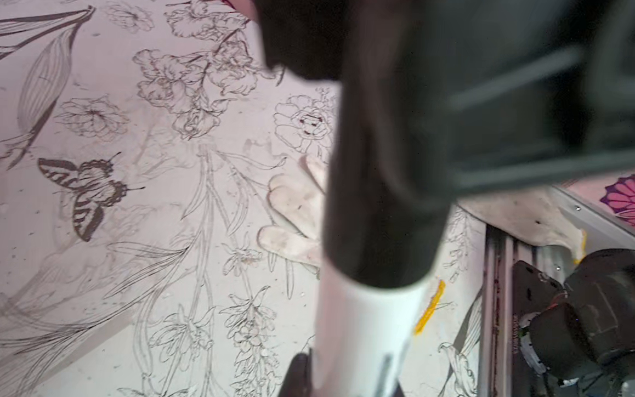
What's the camera depth reading for the spot at pixel x=629, y=223 (centimetres)?
approx. 61.1 centimetres

which is nearer, the spot at pixel x=453, y=250 or the spot at pixel x=173, y=324
the spot at pixel x=173, y=324

How far does the spot at pixel x=276, y=381 lie from the point of view of this shot (centimetres)?
approx. 31.5 centimetres

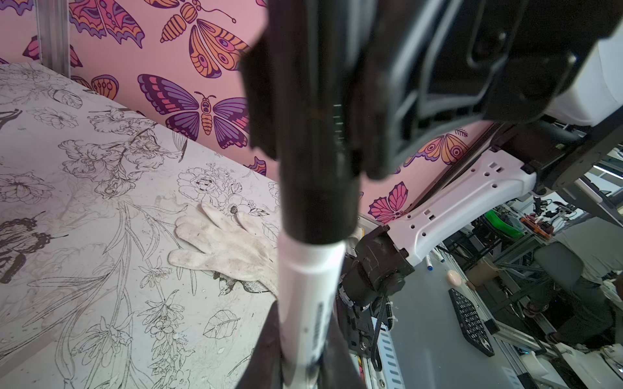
What's the camera depth reading for the spot at pixel x=375, y=355 (centimetres)?
approx. 35.5 centimetres

which is nearer, the spot at pixel x=82, y=300 or the spot at pixel x=87, y=102
the spot at pixel x=82, y=300

How far does the spot at pixel x=532, y=162 lie from the point of view of this shot (centimetres)?
approx. 28.6 centimetres

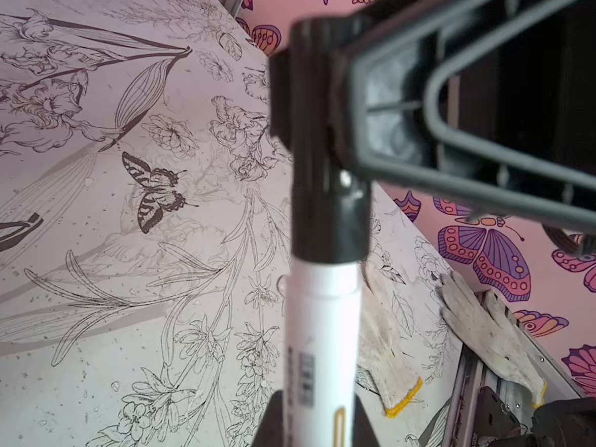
What's the camera depth reading for the spot at pixel x=582, y=393 (centimetres)?
approx. 61.0 centimetres

which is nearer, the spot at pixel x=51, y=419 or the spot at pixel x=537, y=401
the spot at pixel x=51, y=419

How far does the spot at pixel x=100, y=276 lie from the point of view of this shot (centimetres)?
approx. 29.2 centimetres

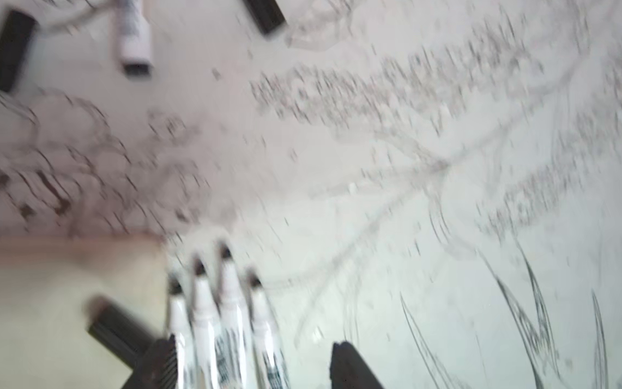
What's the camera depth reading for the spot at pixel x=236, y=35 (centimetres)?
approx. 17.6 centimetres

which is nearer, the spot at pixel x=352, y=359 or the spot at pixel x=526, y=1
the spot at pixel x=352, y=359

How far does the spot at pixel x=359, y=196 lie from the point of view of this shot (centimetres)?
approx. 20.6 centimetres

